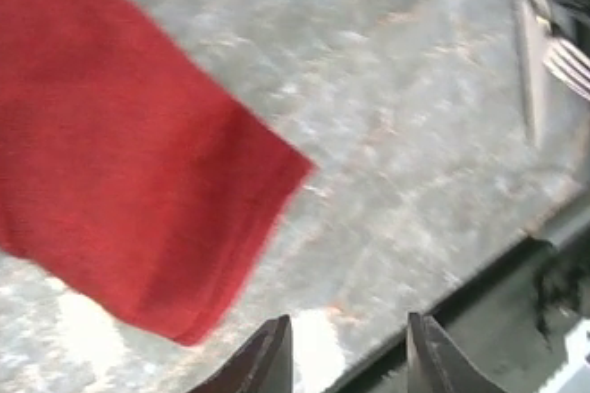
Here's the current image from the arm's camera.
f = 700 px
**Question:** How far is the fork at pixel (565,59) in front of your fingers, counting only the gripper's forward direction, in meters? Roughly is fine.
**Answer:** Roughly 0.30 m.

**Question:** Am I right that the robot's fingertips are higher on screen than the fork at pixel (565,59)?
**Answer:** No.

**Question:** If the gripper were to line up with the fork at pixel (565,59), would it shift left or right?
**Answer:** It's right for the fork at pixel (565,59).

